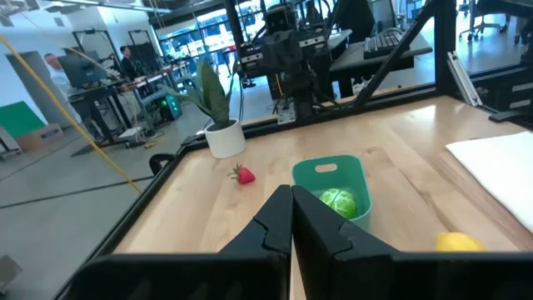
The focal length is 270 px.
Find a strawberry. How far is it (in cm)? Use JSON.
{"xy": [241, 174], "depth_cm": 53.4}
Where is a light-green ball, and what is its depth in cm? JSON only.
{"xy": [337, 198], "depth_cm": 35.2}
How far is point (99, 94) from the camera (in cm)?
381.9
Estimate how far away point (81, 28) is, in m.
4.50
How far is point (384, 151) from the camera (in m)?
0.52
